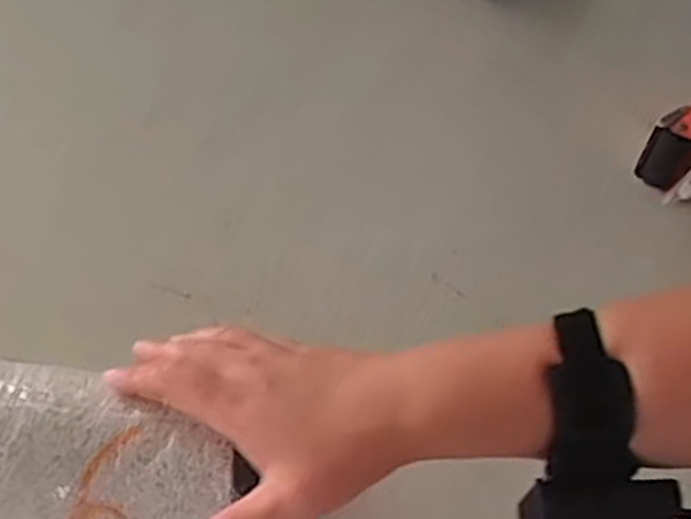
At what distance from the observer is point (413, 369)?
402 millimetres

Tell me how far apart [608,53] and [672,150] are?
23.7 centimetres

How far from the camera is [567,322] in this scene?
0.42 meters

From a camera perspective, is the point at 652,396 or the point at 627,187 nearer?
the point at 652,396

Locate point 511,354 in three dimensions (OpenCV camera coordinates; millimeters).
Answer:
(76, 44, 398)

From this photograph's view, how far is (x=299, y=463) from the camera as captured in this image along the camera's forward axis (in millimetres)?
399

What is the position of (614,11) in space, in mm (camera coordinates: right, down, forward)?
(255, -235, 830)

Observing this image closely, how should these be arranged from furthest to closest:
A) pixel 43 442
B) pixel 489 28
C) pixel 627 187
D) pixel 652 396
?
pixel 489 28 > pixel 627 187 > pixel 43 442 > pixel 652 396

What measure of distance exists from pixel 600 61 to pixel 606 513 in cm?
56.9

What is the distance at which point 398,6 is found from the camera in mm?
817

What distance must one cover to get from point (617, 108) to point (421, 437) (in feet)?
1.79

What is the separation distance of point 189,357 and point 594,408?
0.21m

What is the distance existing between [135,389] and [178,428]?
0.03 metres

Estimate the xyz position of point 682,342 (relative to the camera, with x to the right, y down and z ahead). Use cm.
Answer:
(14.8, 3.6, 38.0)

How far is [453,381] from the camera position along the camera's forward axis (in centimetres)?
39.5

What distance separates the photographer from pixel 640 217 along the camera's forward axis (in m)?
0.68

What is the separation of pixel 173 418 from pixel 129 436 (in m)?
0.02

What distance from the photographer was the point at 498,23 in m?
0.81

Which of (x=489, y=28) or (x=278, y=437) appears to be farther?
(x=489, y=28)

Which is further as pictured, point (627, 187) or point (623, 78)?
point (623, 78)

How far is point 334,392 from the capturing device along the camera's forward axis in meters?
0.41

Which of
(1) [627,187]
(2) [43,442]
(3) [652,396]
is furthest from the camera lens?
(1) [627,187]

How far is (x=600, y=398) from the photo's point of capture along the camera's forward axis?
0.39 meters
